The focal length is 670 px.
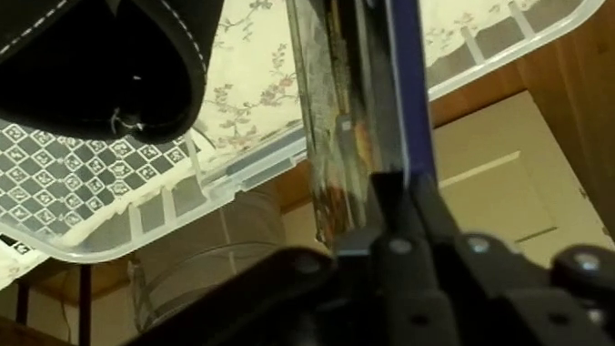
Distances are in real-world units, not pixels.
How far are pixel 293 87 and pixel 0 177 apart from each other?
0.33m

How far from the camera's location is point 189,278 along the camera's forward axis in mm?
1743

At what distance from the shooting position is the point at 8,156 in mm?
702

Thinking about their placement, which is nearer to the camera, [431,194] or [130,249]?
[431,194]

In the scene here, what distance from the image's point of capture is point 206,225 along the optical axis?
1836 mm

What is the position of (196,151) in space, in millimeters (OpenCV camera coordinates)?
(-125, -24, 745)

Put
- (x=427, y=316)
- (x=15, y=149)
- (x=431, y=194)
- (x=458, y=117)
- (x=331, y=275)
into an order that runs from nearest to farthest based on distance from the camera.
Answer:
(x=427, y=316), (x=331, y=275), (x=431, y=194), (x=15, y=149), (x=458, y=117)

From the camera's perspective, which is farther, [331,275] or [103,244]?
[103,244]

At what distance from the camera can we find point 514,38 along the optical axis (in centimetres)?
37.9

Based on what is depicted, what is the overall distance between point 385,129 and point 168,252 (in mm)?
1714

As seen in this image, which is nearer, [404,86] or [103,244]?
[404,86]

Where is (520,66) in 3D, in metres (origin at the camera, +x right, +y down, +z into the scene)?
(0.655, -0.331, 2.065)

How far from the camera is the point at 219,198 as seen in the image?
441 millimetres

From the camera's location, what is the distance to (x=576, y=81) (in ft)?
7.13

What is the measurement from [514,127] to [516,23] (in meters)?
1.73

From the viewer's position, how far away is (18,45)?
0.794ft

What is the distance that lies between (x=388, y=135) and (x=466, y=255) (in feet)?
0.16

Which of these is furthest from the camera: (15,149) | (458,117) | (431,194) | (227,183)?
(458,117)

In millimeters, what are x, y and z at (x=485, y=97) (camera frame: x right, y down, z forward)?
(568, -242, 2149)

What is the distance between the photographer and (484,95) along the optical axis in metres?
2.14

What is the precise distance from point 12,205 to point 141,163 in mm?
160

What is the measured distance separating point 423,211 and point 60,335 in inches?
85.61

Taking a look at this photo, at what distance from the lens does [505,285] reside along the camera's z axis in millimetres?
115
